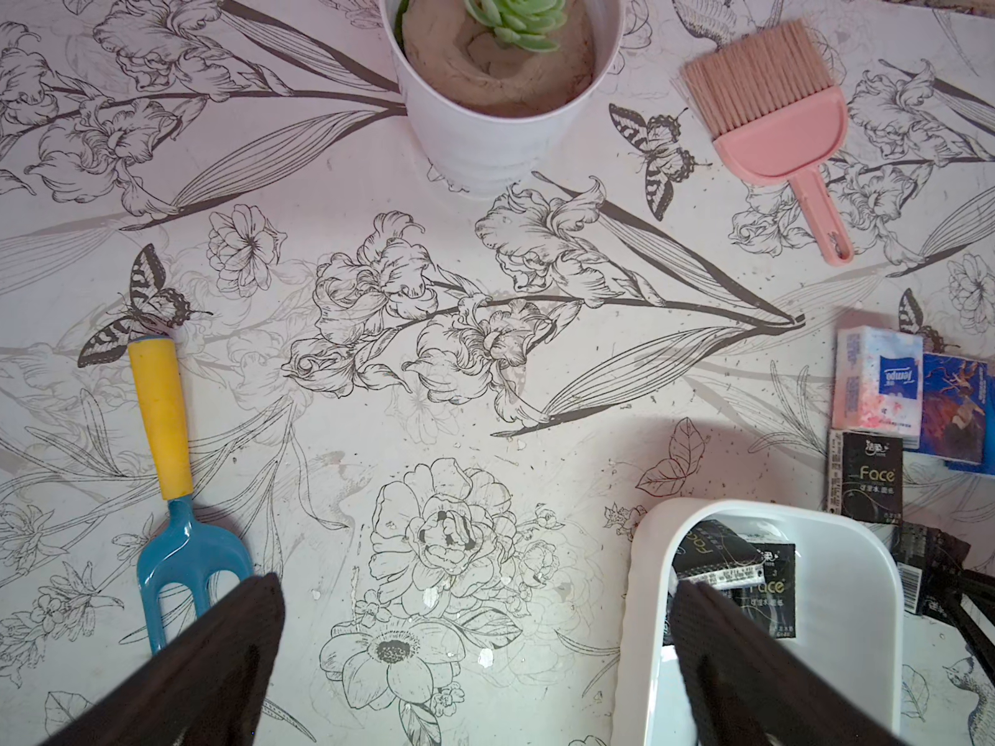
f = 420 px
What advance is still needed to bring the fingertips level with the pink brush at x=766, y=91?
14 inches
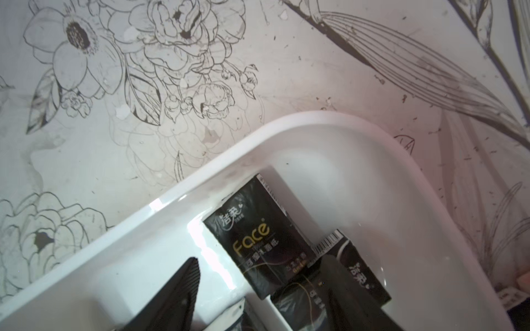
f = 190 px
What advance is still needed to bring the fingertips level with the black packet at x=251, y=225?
1 inch
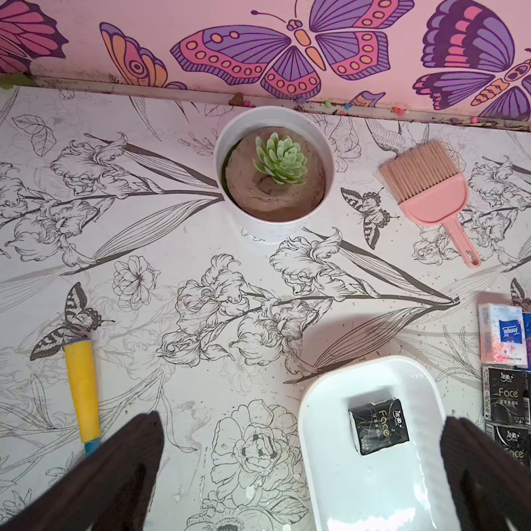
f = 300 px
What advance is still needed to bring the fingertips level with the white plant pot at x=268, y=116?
12 inches
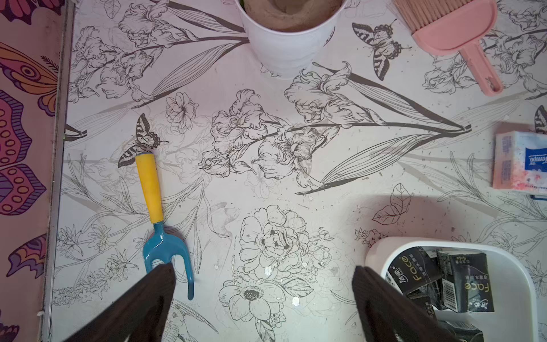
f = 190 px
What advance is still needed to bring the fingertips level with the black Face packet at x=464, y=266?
4 inches
